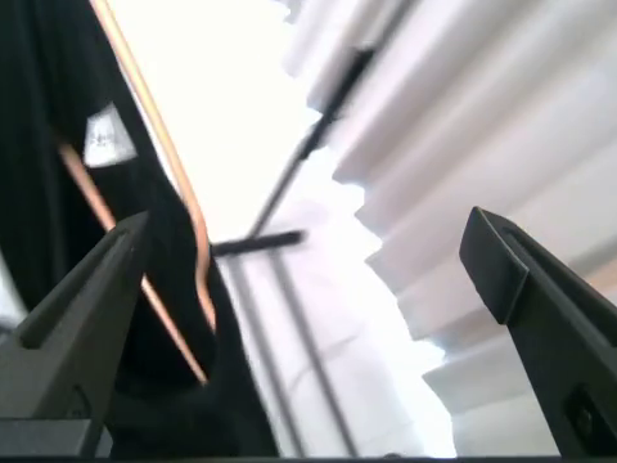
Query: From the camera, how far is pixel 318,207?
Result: 145.9 cm from the camera.
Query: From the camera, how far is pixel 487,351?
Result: 112.3 cm from the camera.
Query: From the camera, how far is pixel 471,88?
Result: 108.6 cm from the camera.
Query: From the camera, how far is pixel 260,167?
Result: 144.9 cm from the camera.
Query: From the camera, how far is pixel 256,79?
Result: 164.5 cm from the camera.
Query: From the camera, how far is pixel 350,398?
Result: 118.1 cm from the camera.
